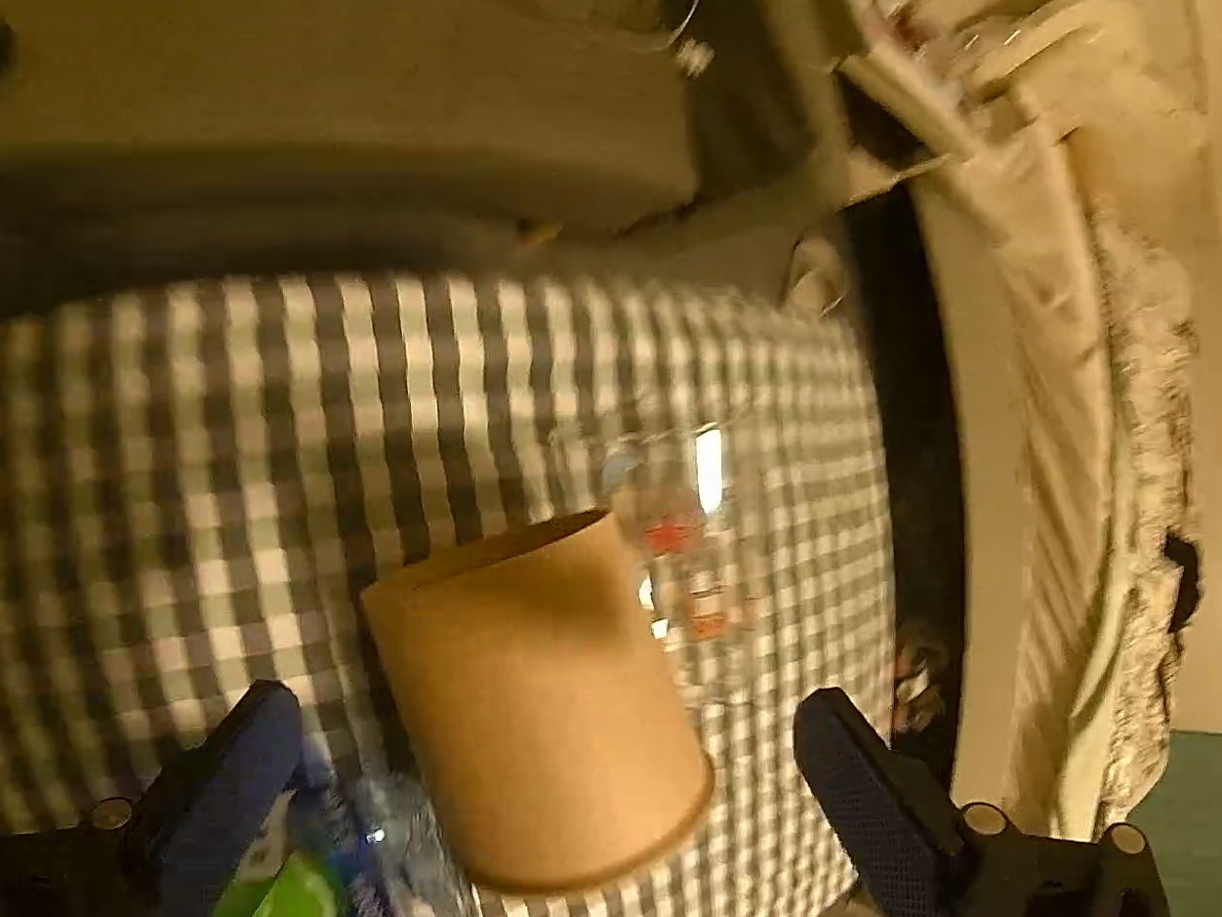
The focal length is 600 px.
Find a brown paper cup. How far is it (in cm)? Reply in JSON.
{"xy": [565, 770], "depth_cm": 13.3}
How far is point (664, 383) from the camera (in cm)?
24.9
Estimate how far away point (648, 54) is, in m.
0.524
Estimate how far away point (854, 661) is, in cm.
32.6
